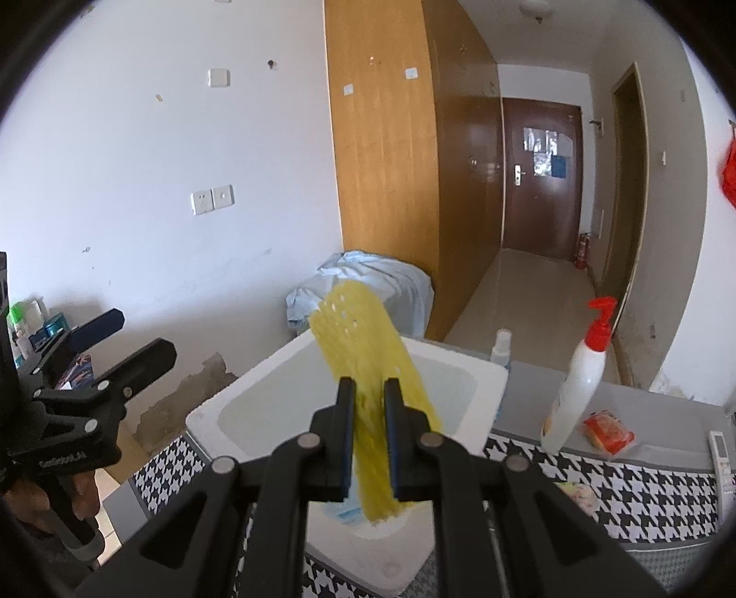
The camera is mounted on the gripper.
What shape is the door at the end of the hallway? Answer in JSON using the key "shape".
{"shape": "rectangular"}
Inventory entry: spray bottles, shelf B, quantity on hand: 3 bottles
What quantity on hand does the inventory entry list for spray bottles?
3 bottles
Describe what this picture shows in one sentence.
A black gripper holds a yellow net-like piece over an open white box on a table with a houndstooth-patterned cloth, with a wooden cabinet and a hallway leading to a door behind it.
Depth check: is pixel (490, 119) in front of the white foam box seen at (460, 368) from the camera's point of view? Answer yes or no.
No.
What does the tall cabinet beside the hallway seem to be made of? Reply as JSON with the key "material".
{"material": "wood"}
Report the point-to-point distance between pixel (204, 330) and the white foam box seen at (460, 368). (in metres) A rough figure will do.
1.1 m.
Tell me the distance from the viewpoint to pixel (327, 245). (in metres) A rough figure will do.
1.5 m.
